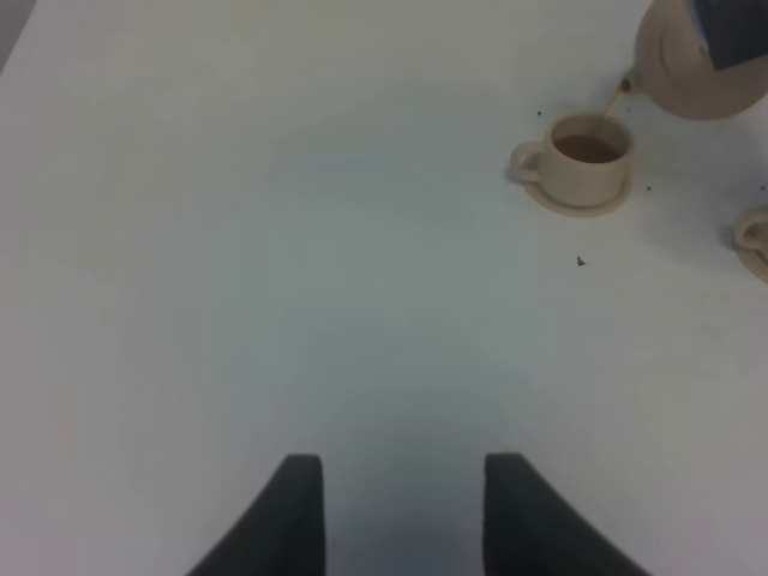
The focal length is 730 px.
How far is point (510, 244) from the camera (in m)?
0.466
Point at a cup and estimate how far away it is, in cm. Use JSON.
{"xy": [574, 173], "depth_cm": 46.0}
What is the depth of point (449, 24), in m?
0.617
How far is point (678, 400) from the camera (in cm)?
40.0
